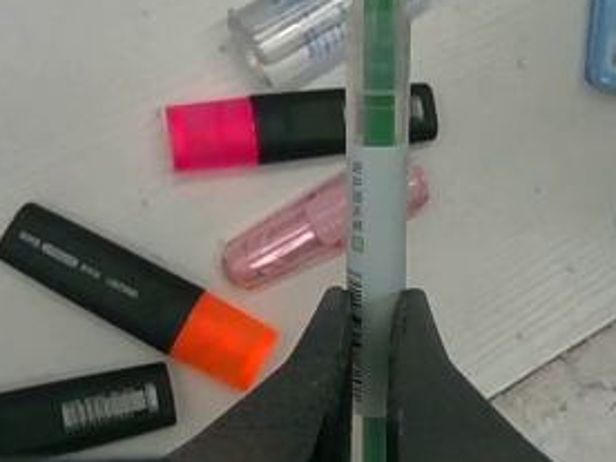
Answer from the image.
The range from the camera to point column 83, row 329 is 33.7 cm.
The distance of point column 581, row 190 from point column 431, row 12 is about 9.9 cm.
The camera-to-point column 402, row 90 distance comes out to 13.4 cm.
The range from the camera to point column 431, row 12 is 36.1 cm.
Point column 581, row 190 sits 35.8 cm from the camera.
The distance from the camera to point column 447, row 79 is 35.9 cm.
